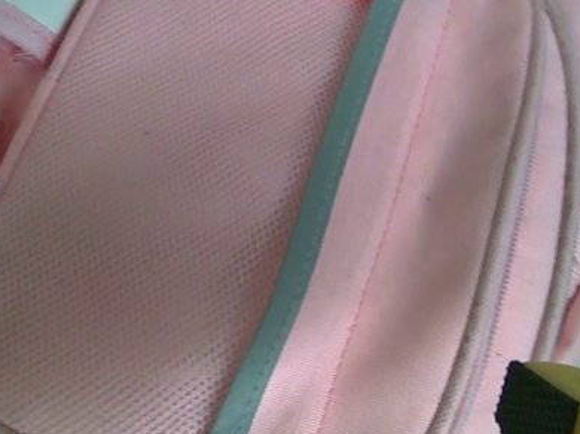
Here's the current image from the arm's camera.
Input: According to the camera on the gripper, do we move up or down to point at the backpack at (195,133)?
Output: up
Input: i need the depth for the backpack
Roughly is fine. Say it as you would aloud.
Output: one hundred sixty-seven millimetres
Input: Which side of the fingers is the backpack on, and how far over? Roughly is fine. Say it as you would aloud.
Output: ten millimetres left
